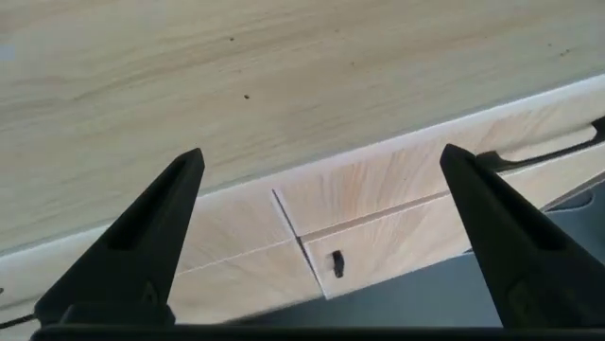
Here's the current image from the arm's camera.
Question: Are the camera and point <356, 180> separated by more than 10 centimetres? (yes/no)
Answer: yes

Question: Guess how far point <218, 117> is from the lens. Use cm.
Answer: 21.9

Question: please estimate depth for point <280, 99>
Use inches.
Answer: 8.9

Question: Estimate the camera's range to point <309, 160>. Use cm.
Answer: 20.0

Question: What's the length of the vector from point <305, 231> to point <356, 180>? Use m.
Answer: 0.083

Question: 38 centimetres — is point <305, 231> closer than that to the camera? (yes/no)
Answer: yes

